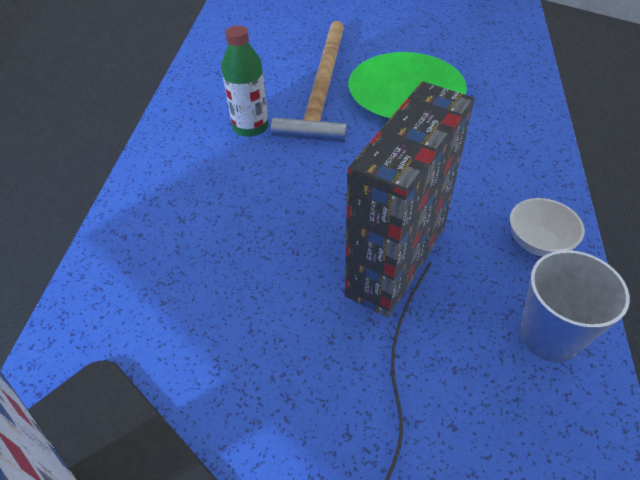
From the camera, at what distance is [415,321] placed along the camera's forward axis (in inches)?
23.79

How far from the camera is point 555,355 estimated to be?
554 mm

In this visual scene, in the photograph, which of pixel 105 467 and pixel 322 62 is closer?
pixel 105 467

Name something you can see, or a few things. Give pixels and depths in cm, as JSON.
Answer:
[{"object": "bowl", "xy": [545, 226], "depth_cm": 68.3}, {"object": "cup", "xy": [573, 298], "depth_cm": 57.7}]

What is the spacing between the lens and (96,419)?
0.530m

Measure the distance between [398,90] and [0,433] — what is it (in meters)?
0.746

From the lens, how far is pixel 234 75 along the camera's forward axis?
737 mm

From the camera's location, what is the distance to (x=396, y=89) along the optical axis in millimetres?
880

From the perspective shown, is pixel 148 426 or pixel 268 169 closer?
pixel 148 426

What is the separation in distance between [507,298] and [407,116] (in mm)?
250

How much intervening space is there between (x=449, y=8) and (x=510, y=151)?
42.3 centimetres

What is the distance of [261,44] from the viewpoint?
98.5 cm

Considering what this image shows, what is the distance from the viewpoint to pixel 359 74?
89.4 centimetres

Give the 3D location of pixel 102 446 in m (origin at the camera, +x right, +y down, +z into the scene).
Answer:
(-0.206, 0.196, 0.513)

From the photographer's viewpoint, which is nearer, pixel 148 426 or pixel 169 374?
pixel 148 426

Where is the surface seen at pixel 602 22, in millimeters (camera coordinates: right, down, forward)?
(1294, -996, 2477)

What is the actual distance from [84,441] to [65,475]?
0.146 m

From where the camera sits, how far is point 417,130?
503 millimetres
